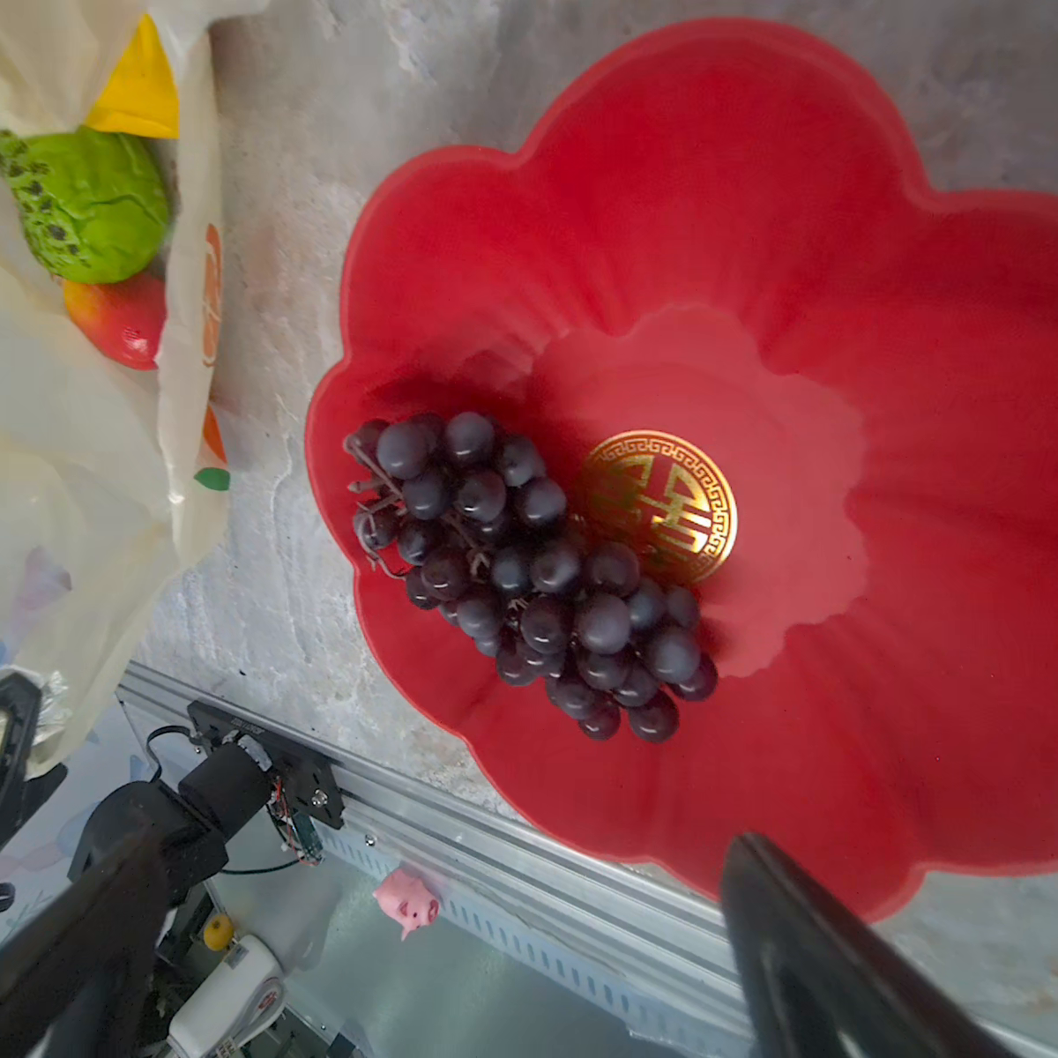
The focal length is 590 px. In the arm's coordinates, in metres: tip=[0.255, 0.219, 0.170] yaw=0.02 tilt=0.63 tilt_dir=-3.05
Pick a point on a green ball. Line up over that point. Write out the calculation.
Green ball: pixel (92, 201)
Spot straight below the gripper: (701, 495)
Offset right in the image ≈ -0.268 m
Offset up in the image ≈ 0.081 m
Image right, in the arm's axes = (cos(yaw), sin(yaw)) = (cos(0.02), sin(0.02)) = (1.000, 0.020)
Image up, in the arm's axes = (-sin(yaw), cos(yaw)) = (-0.020, 1.000)
Move = offset right * image right + offset up * image up = -0.268 * (1.000, 0.020) + 0.081 * (-0.020, 1.000) = (-0.270, 0.076) m
Goal = tip + move = (0.255, 0.219) + (-0.270, 0.076) = (-0.015, 0.295) m
Distance to move = sqrt((-0.270)^2 + 0.076^2) = 0.280 m
Lined up before moving (within 0.02 m)? 0.280 >= 0.02, so no
